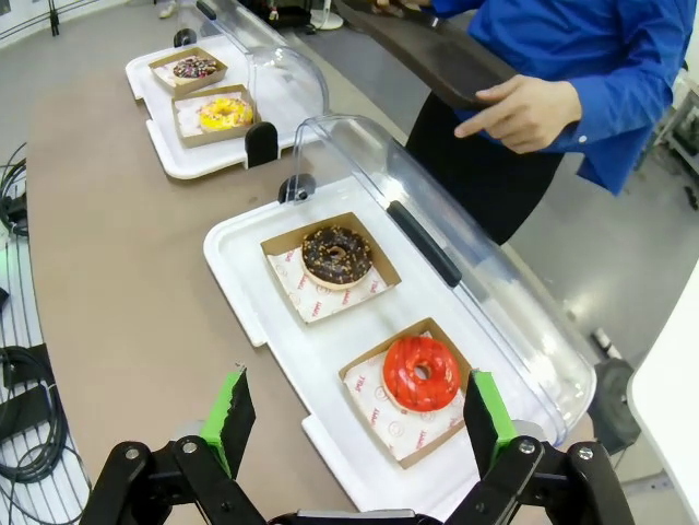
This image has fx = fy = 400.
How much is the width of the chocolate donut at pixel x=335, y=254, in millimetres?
88
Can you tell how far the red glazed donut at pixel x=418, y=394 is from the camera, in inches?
16.5
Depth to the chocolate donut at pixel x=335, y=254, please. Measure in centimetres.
52.3
